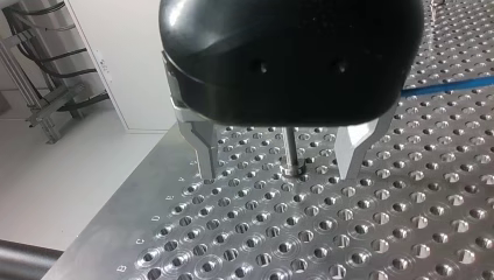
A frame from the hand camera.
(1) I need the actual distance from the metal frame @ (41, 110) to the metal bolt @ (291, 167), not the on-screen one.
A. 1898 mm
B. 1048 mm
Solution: A
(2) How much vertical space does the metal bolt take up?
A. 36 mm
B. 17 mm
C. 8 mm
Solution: A
